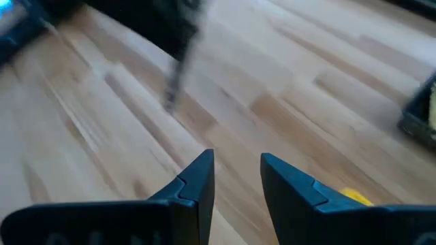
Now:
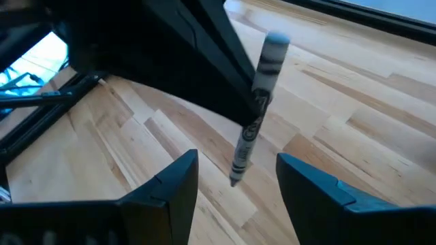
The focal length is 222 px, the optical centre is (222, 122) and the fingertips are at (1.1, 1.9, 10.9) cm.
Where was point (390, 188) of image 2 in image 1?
[345, 144]
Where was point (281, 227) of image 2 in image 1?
[242, 183]
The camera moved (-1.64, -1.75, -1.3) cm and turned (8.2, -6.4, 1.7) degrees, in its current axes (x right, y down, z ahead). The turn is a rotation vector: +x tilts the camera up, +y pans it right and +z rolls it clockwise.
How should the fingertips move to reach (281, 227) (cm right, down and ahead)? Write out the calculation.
Match in image 1: (242, 183)
Lens distortion: small
Without the rotation = (242, 183) rotated by (-8.2, 6.4, -1.7) degrees = (272, 219)
Parallax in x = 272 - 281 = -9 px, too small to triangulate
Depth by eye ≈ 29.0 cm
Right of the camera ≈ 7.8 cm
Down from the camera ≈ 13.9 cm
From the fingertips = (right, down, depth) - fingertips = (7.8, 13.9, 29.0) - (1.1, 1.9, 10.9) = (6.7, 12.0, 18.1) cm
Is that point where the fingertips would close? no
